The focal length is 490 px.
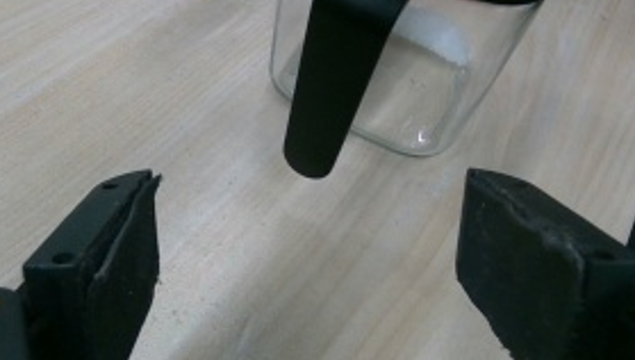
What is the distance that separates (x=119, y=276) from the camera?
7.4 cm

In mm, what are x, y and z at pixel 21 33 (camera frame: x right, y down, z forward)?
(-116, -57, 180)

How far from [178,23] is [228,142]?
2.53 inches

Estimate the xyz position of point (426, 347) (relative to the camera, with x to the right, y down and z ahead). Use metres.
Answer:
(0.030, 0.047, 0.142)

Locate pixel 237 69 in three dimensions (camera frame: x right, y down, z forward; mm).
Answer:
(-31, -43, 189)

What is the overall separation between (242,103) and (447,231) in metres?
0.084

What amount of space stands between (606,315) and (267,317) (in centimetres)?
8.8

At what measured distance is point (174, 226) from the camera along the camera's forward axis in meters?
0.148

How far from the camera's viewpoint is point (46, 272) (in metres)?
0.062

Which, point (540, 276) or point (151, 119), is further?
point (151, 119)

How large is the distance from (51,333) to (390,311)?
0.102 meters

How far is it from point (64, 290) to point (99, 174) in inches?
3.91

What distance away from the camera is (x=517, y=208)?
8.6 cm

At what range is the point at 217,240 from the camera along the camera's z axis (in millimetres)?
148

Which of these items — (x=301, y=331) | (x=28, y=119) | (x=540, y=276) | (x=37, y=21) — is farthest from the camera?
(x=37, y=21)

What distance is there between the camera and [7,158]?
5.87 inches

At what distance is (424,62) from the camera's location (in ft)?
0.480

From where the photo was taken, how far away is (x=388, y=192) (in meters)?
0.170

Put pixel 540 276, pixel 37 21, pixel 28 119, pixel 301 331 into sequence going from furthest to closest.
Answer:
pixel 37 21, pixel 28 119, pixel 301 331, pixel 540 276

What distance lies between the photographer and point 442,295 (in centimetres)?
15.3

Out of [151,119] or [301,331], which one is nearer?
[301,331]

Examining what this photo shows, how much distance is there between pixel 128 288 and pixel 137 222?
0.011 meters

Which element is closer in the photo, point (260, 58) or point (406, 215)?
point (406, 215)
